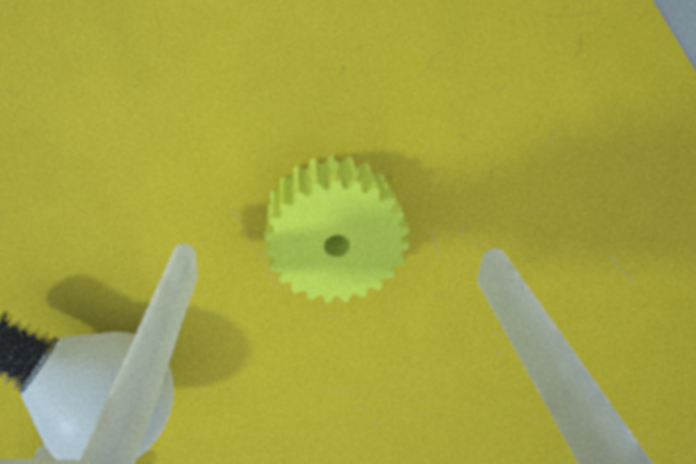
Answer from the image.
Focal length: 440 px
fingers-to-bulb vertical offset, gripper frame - down 0.032 m
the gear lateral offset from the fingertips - left 0.001 m
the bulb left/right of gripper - left
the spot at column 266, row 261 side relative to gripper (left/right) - left
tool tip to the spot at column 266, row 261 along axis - 0.017 m
